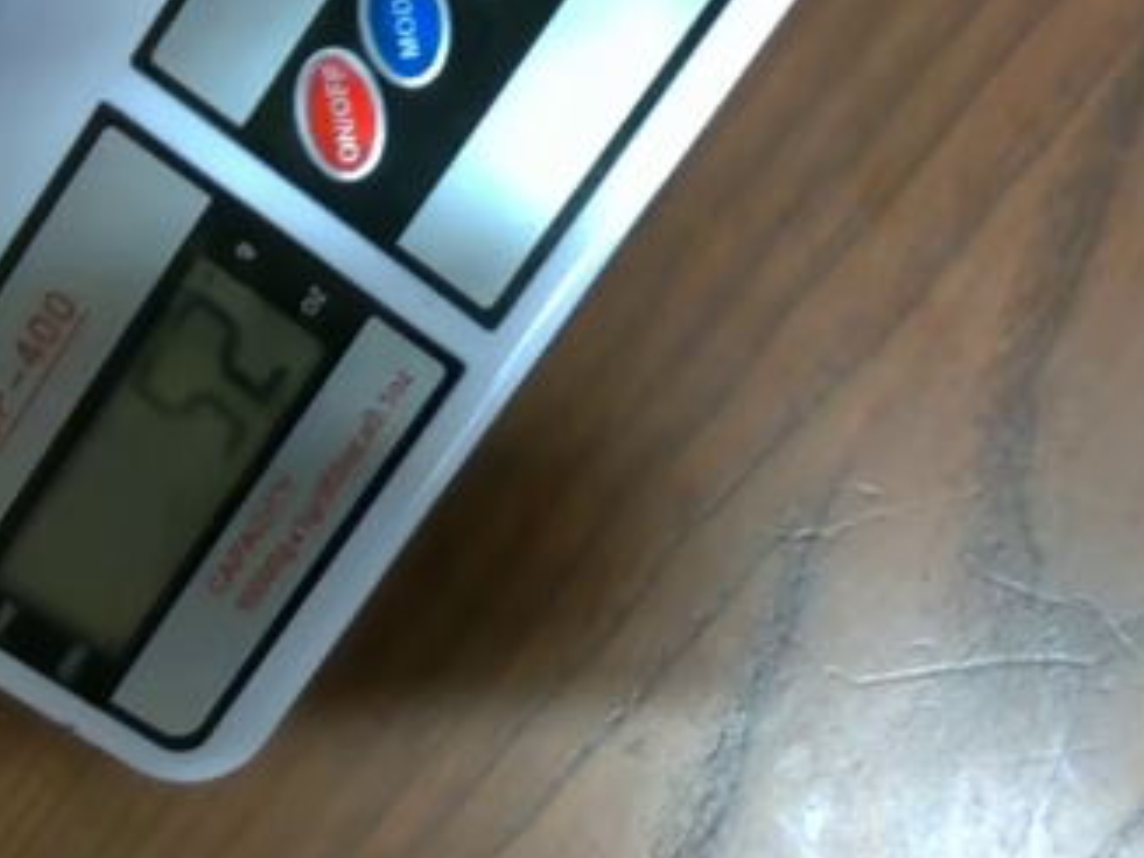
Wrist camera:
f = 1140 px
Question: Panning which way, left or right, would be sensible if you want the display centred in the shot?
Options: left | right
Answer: left

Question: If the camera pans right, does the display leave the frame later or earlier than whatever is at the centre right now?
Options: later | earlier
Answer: earlier

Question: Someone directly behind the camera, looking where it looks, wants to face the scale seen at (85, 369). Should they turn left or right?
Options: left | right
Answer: left

